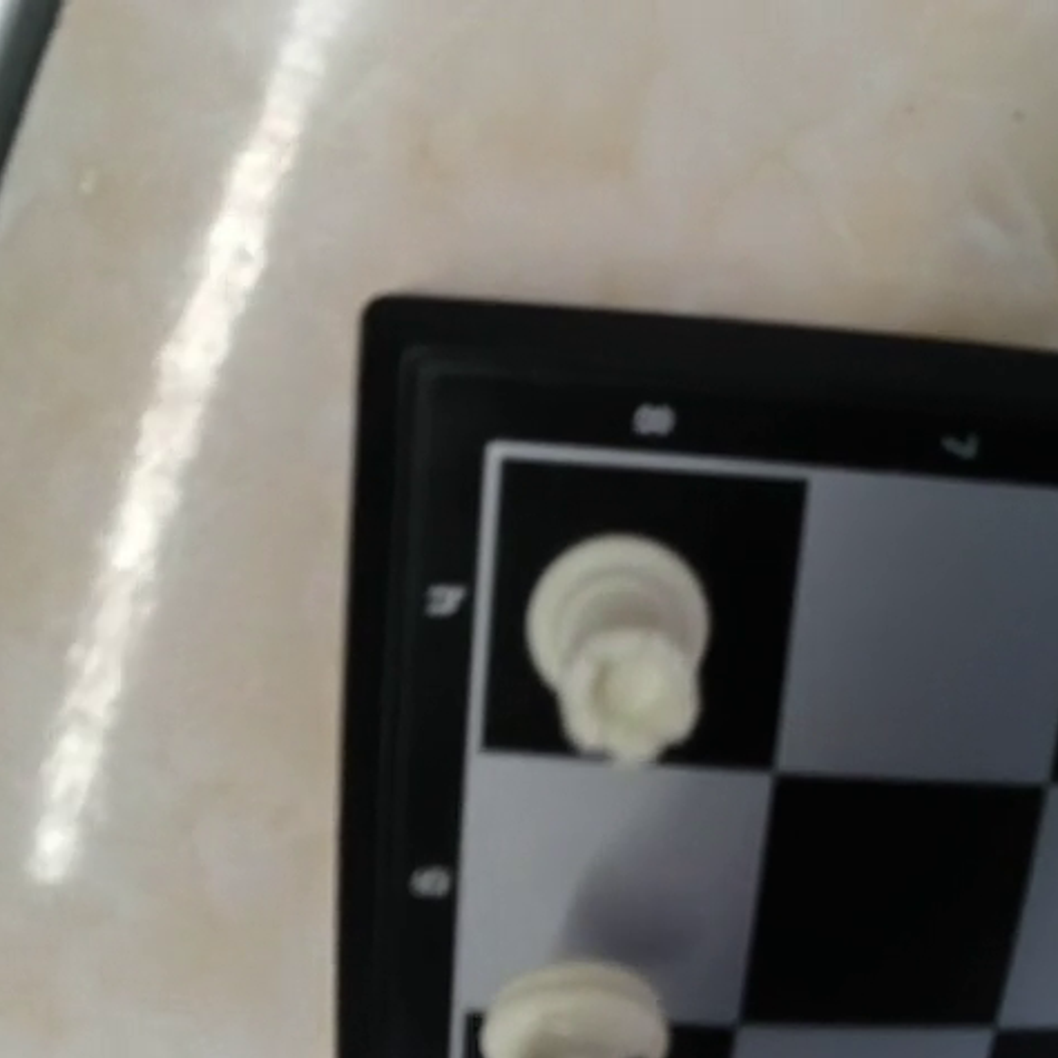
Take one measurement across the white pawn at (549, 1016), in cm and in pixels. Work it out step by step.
Real span ≈ 1.7 cm
Edge pixels: (487, 1016), (664, 1016)
Span in pixels = 664 - 487 = 177 px
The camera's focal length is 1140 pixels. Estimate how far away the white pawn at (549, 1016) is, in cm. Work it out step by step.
Distance from the camera = focal length · real span / span in pixels = 1140 · 1.7 / 177 = 10.9 cm
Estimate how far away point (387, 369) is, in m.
0.114
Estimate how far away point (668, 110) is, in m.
0.124
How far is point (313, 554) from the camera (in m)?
0.133
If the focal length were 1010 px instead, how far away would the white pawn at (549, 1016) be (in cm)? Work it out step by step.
Distance from the camera = focal length · real span / span in pixels = 1010 · 1.7 / 177 = 9.7 cm
